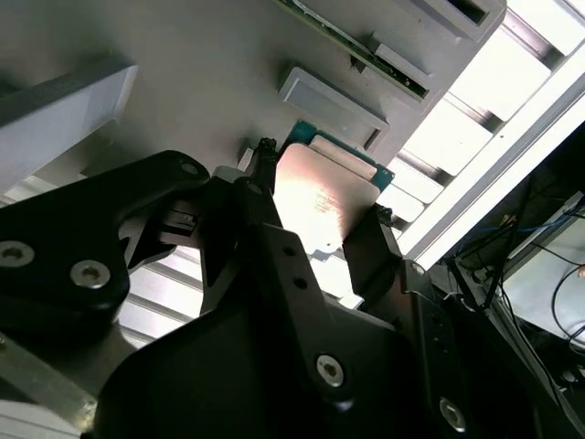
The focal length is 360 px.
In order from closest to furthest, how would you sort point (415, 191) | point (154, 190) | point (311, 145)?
point (154, 190)
point (311, 145)
point (415, 191)

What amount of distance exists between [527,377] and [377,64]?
129 millimetres

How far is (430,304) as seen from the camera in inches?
3.89

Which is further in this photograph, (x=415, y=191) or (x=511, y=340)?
(x=511, y=340)

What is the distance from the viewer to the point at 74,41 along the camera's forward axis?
0.176m

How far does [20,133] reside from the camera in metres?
0.113

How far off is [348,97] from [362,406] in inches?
5.96

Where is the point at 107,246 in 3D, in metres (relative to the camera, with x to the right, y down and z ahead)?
(-0.036, 0.006, 0.071)

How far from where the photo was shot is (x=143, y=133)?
0.658 feet

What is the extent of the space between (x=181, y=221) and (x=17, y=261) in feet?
0.151

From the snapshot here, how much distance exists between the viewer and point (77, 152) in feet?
0.680

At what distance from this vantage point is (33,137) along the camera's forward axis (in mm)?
121

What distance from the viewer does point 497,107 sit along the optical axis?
0.197 metres

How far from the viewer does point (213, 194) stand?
10.7 cm

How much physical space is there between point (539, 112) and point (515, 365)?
0.164m

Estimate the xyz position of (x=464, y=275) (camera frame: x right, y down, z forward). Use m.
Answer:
(0.588, 0.196, 1.220)

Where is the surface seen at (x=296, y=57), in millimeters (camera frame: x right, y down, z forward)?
(3, -79, 178)

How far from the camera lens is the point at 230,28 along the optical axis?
17.1 cm

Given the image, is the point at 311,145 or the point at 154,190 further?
the point at 311,145

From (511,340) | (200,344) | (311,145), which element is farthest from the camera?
(511,340)

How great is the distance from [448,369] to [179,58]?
175mm

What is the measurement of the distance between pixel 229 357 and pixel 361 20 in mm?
161

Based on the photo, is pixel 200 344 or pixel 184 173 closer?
pixel 200 344
